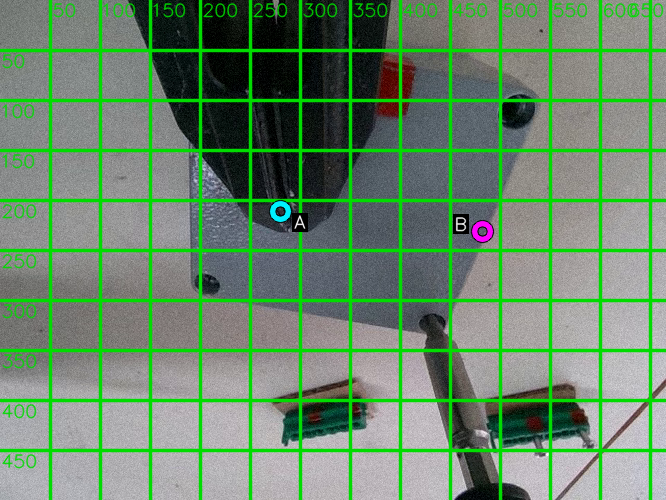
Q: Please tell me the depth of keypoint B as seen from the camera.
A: 4.1 in
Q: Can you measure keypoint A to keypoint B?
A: 2.1 in
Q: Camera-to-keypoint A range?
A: 3.5 in
